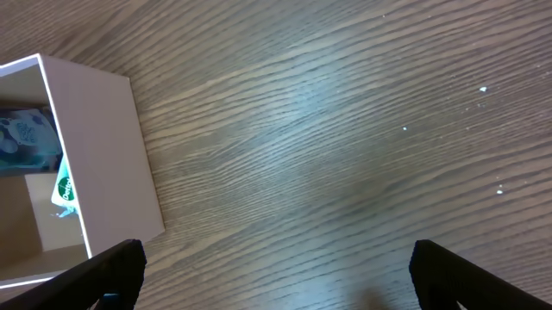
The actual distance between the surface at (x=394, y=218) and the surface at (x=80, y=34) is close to 0.415 m.
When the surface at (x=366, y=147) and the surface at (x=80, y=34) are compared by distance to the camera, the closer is the surface at (x=366, y=147).
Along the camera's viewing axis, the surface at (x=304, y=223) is 0.296 m out.
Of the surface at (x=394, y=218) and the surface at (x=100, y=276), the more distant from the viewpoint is the surface at (x=394, y=218).
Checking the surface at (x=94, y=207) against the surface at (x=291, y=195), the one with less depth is the surface at (x=94, y=207).
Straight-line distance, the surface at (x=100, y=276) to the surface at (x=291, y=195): 0.233 m.
